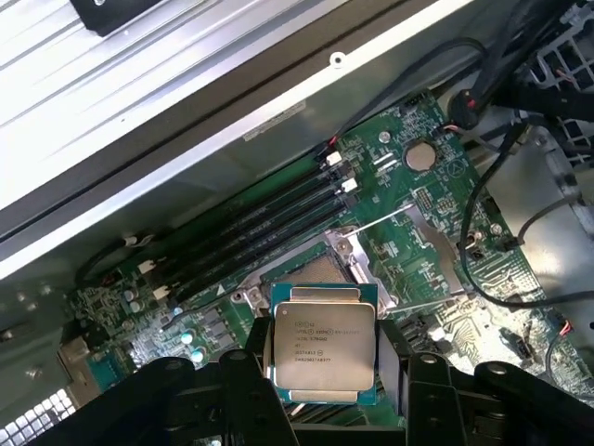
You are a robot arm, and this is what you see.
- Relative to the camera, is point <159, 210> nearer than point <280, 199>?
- yes
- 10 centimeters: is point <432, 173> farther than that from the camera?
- yes
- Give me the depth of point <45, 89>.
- ~28.7 centimeters
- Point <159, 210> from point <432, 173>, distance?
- ~18.2 centimeters
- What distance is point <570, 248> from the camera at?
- ~26.5 centimeters
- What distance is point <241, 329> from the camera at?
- ~26.3 centimeters
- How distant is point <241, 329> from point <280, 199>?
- ~9.8 centimeters
